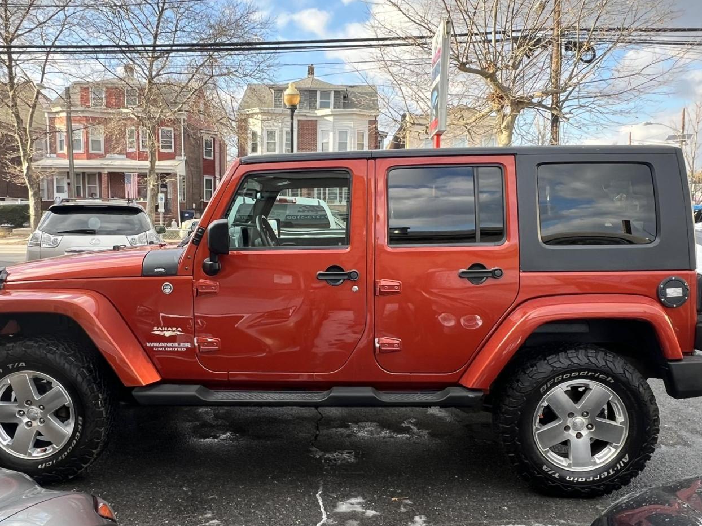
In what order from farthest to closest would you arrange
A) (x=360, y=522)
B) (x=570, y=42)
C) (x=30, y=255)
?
(x=570, y=42) → (x=30, y=255) → (x=360, y=522)

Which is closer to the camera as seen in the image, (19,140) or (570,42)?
(570,42)

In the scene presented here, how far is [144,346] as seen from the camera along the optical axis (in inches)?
125

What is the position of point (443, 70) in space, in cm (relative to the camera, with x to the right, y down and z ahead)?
(111, -233, 655)

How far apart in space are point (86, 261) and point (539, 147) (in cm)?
285

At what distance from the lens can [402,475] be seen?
3.37 m

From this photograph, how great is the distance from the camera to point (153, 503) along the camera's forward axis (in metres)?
2.98

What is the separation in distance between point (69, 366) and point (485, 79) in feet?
39.5

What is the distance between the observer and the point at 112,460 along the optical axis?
3.48m

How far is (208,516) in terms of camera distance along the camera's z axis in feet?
9.35

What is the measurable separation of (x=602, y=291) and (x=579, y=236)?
0.34 m

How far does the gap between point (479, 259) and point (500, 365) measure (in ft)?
2.00

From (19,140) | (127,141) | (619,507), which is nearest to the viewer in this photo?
(619,507)

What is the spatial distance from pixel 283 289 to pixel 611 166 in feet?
6.73

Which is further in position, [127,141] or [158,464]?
[127,141]

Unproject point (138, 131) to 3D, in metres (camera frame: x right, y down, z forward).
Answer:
(-11.82, -7.31, 29.45)

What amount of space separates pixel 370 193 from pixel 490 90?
1155cm

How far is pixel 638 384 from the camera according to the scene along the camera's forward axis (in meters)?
3.05

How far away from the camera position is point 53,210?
7.47 m

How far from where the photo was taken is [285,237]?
337 centimetres

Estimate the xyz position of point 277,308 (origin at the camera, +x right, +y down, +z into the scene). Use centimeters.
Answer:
(-43, 26, 313)

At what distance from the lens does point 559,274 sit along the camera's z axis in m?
3.10

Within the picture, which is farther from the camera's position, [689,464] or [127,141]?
[127,141]
